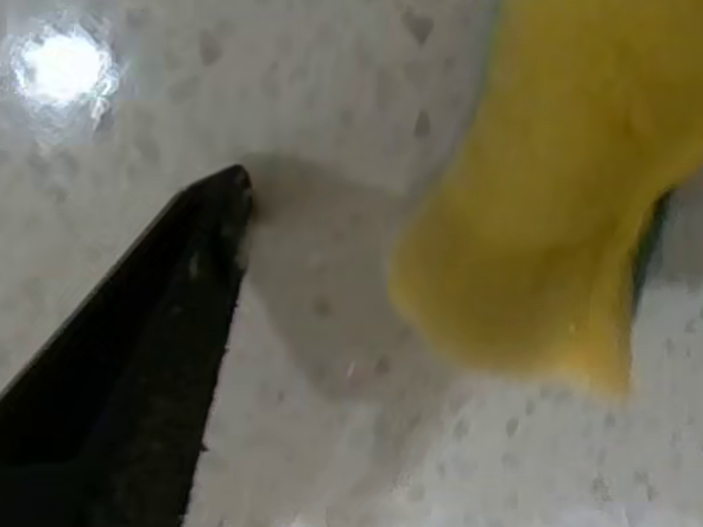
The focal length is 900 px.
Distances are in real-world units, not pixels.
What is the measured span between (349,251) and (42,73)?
0.051 metres

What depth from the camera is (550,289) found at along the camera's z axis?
13.4 centimetres

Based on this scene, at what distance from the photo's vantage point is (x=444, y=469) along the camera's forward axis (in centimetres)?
15.2

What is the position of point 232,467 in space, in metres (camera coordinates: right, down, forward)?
(-0.019, 0.034, 0.155)

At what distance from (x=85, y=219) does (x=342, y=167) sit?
0.040m

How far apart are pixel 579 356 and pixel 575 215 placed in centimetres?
2.4

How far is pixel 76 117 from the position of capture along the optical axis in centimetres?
13.9

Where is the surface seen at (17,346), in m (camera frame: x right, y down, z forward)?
(-0.052, 0.013, 0.151)

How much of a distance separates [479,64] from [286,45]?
0.092 feet

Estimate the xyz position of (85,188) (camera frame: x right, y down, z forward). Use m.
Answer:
(-0.039, -0.011, 0.142)

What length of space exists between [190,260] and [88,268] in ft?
0.142

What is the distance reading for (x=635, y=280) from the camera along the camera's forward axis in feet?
0.448

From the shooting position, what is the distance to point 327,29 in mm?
132

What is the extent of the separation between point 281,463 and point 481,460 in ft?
0.110

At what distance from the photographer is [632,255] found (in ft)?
0.437

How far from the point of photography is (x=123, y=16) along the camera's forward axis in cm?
13.3

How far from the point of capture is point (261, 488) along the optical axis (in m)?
0.155

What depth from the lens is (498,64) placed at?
0.128m
